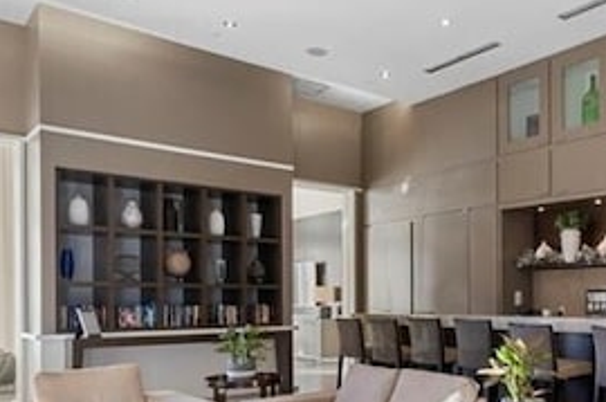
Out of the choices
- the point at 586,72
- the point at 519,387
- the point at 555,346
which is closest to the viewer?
the point at 519,387

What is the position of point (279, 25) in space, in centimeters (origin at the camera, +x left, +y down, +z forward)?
(14, -163, 677)

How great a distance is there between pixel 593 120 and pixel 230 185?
164 inches

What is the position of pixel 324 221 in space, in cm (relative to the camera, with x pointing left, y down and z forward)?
(-50, 44, 1319)

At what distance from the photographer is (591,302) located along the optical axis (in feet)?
20.9

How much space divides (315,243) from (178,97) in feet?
20.4

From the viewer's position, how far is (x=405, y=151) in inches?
360

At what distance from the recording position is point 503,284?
7319 mm

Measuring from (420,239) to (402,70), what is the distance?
7.35ft

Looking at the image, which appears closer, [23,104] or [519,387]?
[519,387]

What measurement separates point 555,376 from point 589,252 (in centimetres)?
299

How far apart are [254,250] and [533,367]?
5757mm

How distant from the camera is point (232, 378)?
5.36 meters

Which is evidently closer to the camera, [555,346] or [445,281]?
[555,346]

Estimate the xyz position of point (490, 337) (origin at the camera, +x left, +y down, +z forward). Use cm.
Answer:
(-150, 109, 489)

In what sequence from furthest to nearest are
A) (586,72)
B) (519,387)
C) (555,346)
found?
(586,72), (555,346), (519,387)

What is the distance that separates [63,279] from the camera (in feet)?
23.2

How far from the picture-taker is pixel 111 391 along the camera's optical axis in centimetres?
459

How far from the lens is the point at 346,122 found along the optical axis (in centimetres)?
999

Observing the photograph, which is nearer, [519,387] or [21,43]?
[519,387]

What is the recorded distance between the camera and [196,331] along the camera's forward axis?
752 centimetres

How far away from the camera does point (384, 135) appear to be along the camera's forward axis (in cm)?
960

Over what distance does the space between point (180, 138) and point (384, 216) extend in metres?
3.11
